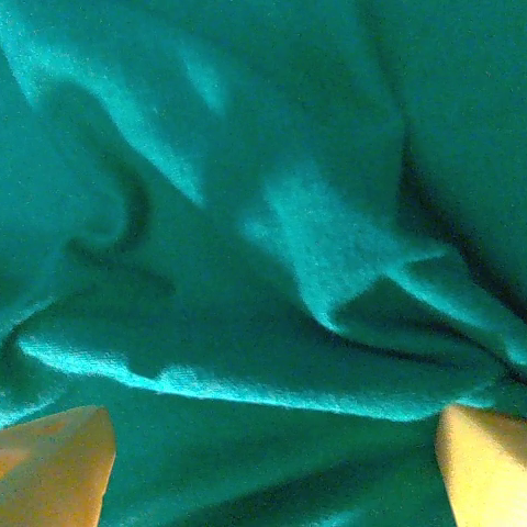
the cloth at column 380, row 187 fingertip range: 55 millimeters
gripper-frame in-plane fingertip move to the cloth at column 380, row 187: right: 20 millimeters, up: 50 millimeters
